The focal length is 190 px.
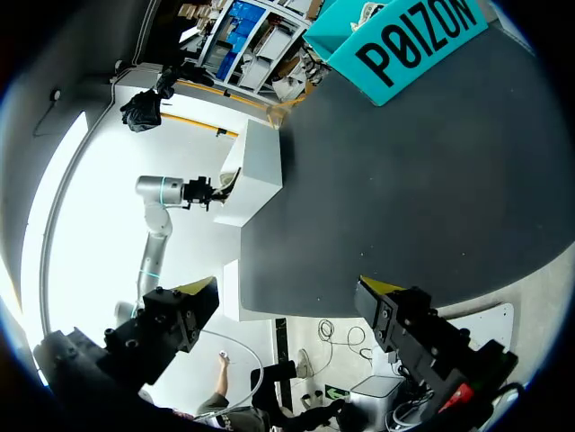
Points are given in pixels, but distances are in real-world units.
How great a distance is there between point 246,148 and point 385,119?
1.435ft

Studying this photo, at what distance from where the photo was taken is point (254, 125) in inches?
26.12

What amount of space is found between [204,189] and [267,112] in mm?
1924

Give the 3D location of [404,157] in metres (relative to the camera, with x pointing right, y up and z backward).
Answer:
(0.195, 0.095, -0.264)

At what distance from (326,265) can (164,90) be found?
219.3 centimetres

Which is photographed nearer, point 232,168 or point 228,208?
point 228,208

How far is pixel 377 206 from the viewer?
301 millimetres

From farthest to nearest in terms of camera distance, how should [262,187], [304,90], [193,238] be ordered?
[304,90], [193,238], [262,187]

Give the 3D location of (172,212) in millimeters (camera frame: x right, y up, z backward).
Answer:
(-1028, 11, -1463)

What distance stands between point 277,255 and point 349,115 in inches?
17.12

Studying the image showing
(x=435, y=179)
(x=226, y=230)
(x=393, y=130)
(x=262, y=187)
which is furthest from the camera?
(x=226, y=230)

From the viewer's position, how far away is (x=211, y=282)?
0.10 meters

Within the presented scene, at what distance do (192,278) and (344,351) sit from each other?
133.5 centimetres

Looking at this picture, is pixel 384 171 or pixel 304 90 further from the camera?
pixel 304 90

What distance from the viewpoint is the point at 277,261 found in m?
0.55

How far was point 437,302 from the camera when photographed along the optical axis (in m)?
0.18

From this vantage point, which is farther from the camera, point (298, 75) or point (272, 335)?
point (298, 75)

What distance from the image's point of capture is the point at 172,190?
557 millimetres

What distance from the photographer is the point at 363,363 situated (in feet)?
2.88

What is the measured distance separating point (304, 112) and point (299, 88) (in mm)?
1970

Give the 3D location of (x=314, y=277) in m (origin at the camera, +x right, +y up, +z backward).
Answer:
(0.057, -0.141, -0.404)

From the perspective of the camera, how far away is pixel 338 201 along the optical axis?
1.270ft

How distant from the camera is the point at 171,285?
1281 millimetres
